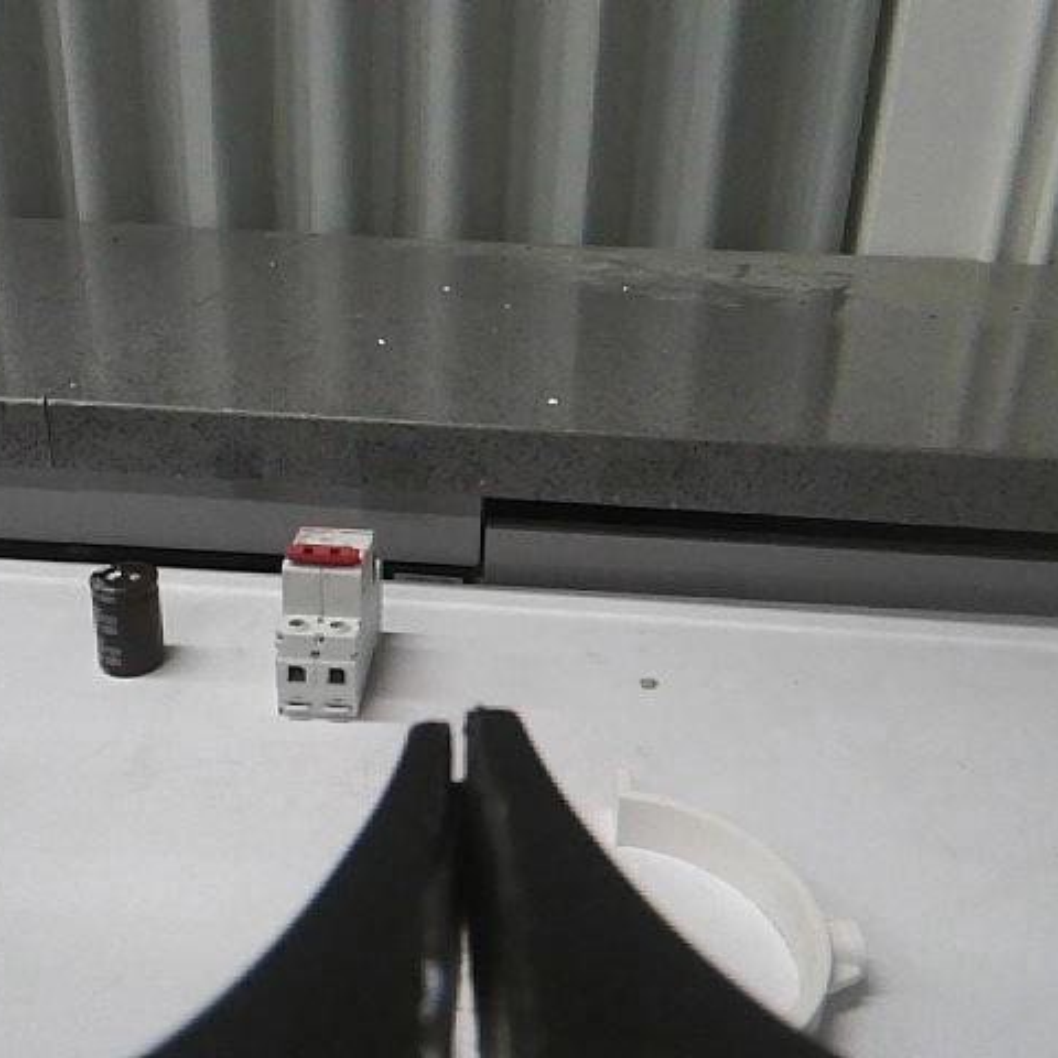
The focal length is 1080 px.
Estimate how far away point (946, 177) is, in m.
1.018
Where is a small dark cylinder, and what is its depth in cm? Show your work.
Pixel: (126, 585)
Edges: (122, 565), (133, 675)
Span in pixels = sqrt((133 - 122)**2 + (675 - 565)**2) = 111 px
Actual span ~ 5.1 cm
Depth = focal length * actual span / span in pixels = 1080 * 5.1 / 111 = 49.6 cm
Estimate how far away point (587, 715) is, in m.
0.484
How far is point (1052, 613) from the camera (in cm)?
58.1
